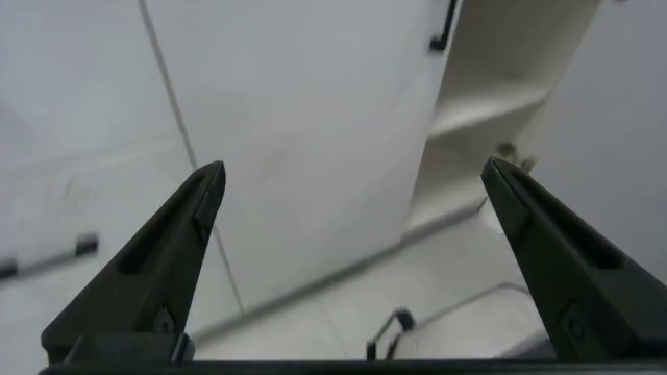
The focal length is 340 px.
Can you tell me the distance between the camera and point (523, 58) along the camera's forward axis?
78.6cm

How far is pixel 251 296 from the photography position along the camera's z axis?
644 millimetres

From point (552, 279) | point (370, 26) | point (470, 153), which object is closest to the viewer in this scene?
point (552, 279)

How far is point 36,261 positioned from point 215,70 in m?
0.314

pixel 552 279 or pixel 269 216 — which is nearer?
pixel 552 279

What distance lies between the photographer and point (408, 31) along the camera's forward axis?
44.4cm

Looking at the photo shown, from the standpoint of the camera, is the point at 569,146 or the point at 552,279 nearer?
the point at 552,279

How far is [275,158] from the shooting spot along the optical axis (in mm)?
467

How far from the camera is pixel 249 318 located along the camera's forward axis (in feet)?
2.491

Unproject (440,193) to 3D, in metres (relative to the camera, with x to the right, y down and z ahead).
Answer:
(0.280, 0.007, 0.906)

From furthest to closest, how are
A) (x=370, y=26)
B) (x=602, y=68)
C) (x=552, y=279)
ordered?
(x=602, y=68), (x=370, y=26), (x=552, y=279)

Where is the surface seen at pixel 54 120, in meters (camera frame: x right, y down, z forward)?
(-0.265, -0.066, 0.318)

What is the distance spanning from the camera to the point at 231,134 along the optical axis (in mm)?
412

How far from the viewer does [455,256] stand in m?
0.903

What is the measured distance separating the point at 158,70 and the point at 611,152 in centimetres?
84.8

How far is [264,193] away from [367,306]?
0.441m

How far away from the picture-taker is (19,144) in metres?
0.318

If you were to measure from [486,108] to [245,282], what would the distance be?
59.0 cm

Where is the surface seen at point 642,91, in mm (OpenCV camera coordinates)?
(577, -186, 637)

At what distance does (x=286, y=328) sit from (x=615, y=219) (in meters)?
0.774

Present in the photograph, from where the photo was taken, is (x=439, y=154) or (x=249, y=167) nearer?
(x=249, y=167)

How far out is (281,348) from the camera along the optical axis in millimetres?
722

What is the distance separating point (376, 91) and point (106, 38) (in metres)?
0.319
